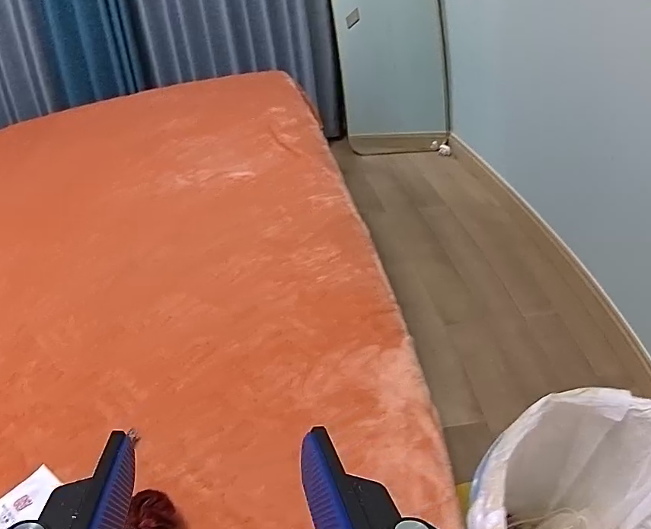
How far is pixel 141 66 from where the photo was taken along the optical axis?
1.780 m

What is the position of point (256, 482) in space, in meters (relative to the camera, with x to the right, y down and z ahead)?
(-0.048, 0.167, 0.333)

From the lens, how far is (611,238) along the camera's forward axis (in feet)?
3.695

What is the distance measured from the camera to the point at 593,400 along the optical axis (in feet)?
1.189

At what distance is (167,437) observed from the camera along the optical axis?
1.209 feet

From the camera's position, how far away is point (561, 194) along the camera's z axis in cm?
134.7

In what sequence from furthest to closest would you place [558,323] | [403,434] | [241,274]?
1. [558,323]
2. [241,274]
3. [403,434]

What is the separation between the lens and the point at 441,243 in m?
1.491

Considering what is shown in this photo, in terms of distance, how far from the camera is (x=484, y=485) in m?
0.297

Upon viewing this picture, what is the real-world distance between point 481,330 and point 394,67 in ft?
4.365

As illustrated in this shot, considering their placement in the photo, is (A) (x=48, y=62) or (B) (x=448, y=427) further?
(A) (x=48, y=62)

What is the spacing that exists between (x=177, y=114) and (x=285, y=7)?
0.944m

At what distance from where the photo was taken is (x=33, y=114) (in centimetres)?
177.5

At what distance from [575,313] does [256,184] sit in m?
0.977

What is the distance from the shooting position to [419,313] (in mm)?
1219

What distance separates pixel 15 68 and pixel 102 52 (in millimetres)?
424

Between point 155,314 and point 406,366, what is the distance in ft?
0.914

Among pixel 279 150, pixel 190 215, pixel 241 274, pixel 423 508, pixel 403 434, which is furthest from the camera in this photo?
pixel 279 150

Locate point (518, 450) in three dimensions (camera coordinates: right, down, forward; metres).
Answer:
(0.159, 0.137, 0.330)

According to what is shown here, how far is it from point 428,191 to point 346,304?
1.367 metres

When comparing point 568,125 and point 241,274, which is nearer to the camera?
point 241,274

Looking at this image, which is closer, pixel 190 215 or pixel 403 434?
pixel 403 434

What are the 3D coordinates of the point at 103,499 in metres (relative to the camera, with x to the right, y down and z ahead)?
(-0.044, 0.048, 0.081)
